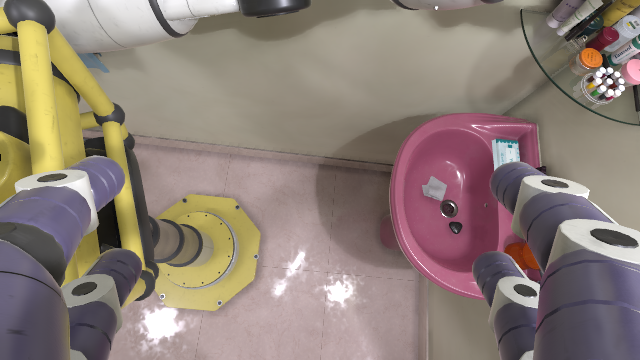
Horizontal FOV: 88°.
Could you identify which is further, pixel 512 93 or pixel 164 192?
pixel 164 192

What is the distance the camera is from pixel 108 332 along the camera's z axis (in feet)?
0.499

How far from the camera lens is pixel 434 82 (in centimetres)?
104.4

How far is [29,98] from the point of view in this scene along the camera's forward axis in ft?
1.381

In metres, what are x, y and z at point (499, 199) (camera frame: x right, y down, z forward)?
(0.098, 0.011, 0.182)

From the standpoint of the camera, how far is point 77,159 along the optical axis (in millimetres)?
548

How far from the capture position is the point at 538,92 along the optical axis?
101.7 centimetres

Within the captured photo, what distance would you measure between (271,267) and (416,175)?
0.952m

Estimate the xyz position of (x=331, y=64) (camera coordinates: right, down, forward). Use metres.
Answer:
(0.035, -0.349, 1.004)

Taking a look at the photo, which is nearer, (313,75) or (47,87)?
(47,87)

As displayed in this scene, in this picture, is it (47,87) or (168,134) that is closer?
(47,87)

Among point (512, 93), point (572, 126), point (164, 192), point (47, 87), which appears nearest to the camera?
point (47, 87)

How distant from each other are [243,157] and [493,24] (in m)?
1.389

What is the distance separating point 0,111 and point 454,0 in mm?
595

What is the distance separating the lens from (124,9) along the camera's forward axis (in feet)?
1.731

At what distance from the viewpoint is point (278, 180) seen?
1.851 metres

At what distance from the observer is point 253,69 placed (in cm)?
106.7

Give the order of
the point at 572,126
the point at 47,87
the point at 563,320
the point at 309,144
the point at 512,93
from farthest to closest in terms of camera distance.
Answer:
the point at 309,144 → the point at 512,93 → the point at 572,126 → the point at 47,87 → the point at 563,320

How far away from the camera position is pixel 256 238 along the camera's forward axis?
5.623 ft

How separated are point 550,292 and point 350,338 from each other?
1.758 m

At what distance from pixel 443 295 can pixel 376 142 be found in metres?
0.754

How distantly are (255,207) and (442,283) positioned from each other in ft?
3.713

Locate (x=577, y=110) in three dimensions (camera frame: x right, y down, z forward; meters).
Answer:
(0.668, -0.180, 0.862)
